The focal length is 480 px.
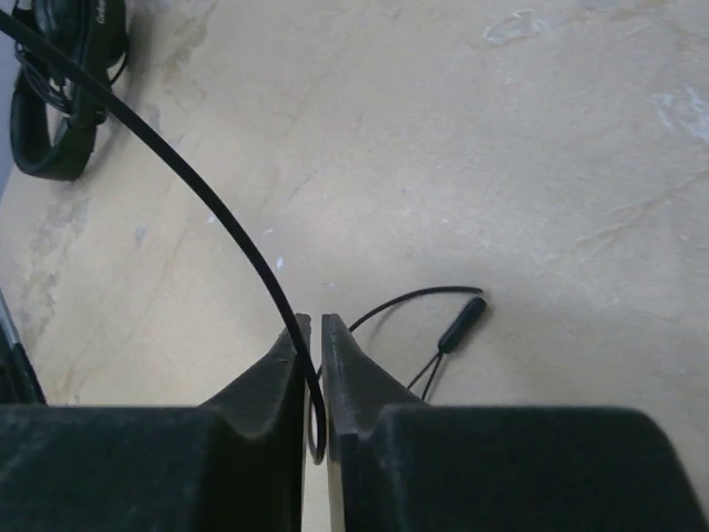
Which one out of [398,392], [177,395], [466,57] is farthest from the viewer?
[177,395]

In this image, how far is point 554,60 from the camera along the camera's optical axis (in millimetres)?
190

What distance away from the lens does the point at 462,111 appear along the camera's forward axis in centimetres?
20.9

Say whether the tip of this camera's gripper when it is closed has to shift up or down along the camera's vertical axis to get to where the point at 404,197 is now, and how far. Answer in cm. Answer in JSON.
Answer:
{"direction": "up", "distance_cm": 4.8}

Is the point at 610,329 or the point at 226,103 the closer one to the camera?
the point at 610,329

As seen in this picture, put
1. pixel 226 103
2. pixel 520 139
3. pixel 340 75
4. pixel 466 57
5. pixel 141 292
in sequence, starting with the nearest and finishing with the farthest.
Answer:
pixel 520 139 < pixel 466 57 < pixel 340 75 < pixel 226 103 < pixel 141 292

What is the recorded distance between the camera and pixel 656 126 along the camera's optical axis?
166 millimetres

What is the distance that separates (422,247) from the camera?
209 mm

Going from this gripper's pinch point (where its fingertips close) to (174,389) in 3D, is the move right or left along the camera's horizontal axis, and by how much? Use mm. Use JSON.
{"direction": "left", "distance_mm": 100}

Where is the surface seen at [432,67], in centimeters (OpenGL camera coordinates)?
(3.5, 9.0, -22.2)

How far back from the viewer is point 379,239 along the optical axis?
8.75 inches

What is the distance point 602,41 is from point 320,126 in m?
0.132

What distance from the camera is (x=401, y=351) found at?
206 mm

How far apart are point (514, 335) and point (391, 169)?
0.306 feet

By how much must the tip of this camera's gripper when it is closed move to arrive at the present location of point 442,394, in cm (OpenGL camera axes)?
(4.7, -3.3, -4.3)

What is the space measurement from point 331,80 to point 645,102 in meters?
0.149

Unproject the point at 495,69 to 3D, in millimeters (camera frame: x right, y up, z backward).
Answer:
(58, 81, -204)

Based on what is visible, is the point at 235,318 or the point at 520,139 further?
the point at 235,318

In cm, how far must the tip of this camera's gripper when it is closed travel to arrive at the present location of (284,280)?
10.7

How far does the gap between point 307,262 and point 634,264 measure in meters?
0.142

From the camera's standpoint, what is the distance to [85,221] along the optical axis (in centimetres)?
40.8

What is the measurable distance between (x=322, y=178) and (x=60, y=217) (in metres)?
0.330

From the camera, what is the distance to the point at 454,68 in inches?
8.47

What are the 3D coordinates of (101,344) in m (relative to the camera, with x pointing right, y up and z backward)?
(-0.195, -0.060, -0.356)

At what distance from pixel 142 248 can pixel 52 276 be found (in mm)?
158

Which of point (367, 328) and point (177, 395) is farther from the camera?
point (177, 395)

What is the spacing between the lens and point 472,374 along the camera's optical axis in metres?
0.186
